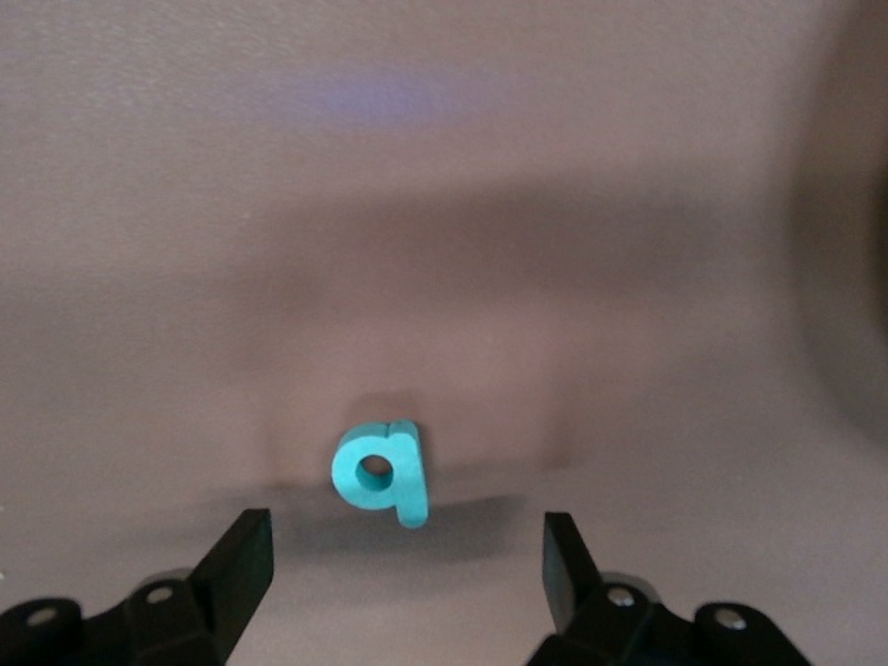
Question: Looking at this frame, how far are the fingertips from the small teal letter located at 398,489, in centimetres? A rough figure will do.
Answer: 2

